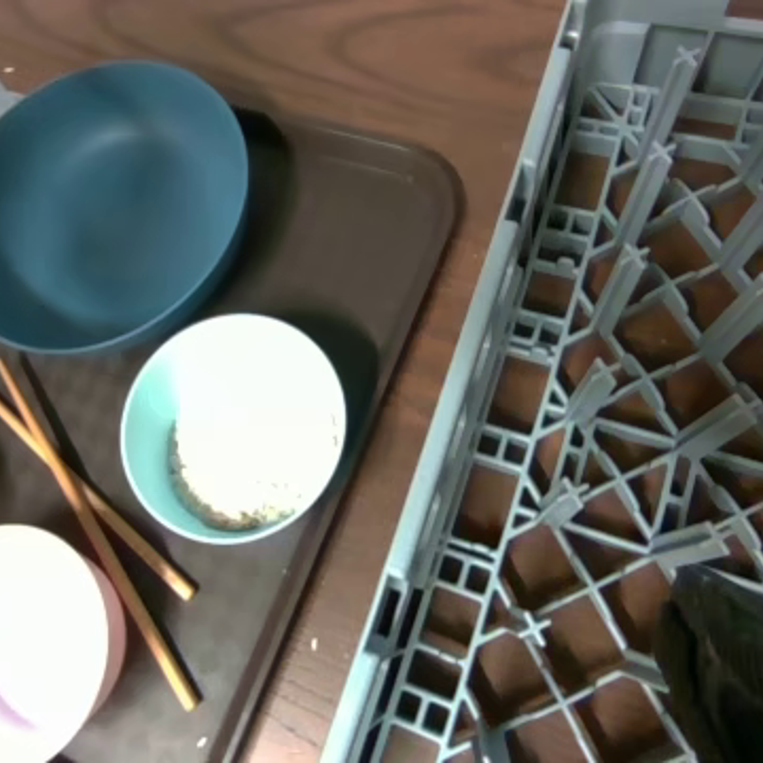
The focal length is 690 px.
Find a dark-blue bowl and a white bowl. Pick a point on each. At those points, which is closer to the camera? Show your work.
Dark-blue bowl: at (96, 208), depth ≈ 47.0 cm
White bowl: at (242, 369), depth ≈ 38.9 cm
Compare the depths: 38.9 < 47.0
Closer: white bowl
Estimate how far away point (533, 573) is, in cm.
34.1
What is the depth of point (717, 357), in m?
0.339
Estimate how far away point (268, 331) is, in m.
0.368
